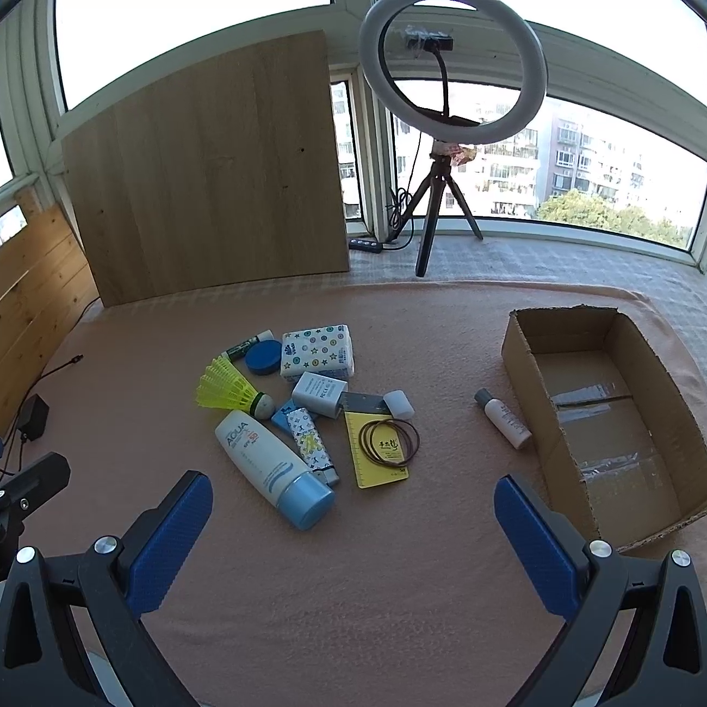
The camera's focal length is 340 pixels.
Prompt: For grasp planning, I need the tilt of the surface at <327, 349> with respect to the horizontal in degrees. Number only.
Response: 16

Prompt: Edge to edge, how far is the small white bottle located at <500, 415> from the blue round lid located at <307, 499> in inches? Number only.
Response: 6

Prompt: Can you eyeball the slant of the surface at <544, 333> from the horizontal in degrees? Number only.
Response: 81

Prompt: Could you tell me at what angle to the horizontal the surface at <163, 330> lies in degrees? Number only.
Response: 0

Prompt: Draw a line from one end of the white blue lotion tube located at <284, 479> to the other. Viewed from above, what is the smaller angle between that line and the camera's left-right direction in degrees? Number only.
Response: 42

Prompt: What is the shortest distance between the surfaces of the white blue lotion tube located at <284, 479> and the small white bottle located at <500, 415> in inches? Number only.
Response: 6

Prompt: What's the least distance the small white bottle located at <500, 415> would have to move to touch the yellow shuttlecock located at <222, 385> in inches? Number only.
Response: 8

